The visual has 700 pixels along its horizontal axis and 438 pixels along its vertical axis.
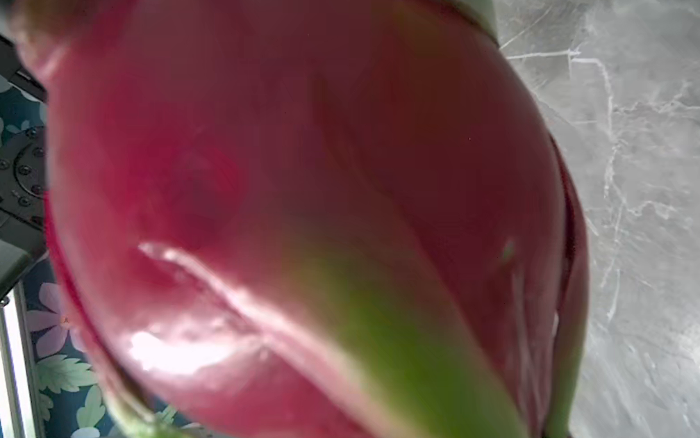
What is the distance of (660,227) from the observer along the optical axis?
0.174 meters

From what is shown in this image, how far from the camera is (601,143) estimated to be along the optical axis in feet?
0.660

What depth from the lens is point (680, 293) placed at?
16.8 cm

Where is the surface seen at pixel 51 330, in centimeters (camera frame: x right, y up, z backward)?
(-38.4, -13.9, -77.4)

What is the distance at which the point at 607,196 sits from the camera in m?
0.201

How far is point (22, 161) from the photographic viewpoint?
0.375 meters

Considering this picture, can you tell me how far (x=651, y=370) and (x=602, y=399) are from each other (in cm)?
4.0

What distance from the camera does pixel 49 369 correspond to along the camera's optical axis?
78.3 centimetres

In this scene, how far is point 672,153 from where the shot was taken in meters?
0.165

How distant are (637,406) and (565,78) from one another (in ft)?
0.510

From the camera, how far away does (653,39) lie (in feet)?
0.550

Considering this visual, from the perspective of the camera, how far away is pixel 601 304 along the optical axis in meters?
0.212

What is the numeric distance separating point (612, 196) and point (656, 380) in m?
0.080

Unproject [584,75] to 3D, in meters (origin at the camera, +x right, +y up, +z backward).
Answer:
(0.115, 0.066, -0.208)

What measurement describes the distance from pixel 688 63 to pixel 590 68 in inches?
2.10

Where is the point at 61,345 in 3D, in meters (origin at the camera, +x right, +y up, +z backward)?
(-0.376, -0.160, -0.781)
